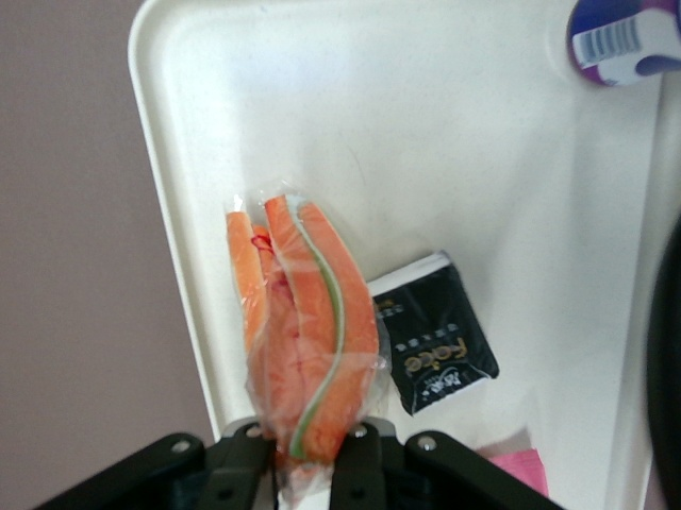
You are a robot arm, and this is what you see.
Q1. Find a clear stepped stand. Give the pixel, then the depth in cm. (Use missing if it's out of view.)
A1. missing

Q2. Give a pixel on a small black packet, and its distance along the optical axis in cm. (Use missing if it's out of view.)
A2. [431, 345], 19.5 cm

Q3. Looking at this photo, would you say the spot at pixel [446, 30] is nearer to the camera than the spot at pixel [581, 244]? Write 1 for yes and 0 for no.
A3. 1

Q4. Give a pixel on the beige tray, and its distance along the optical axis in cm. (Use missing if it's out of view.)
A4. [351, 117], 19.4 cm

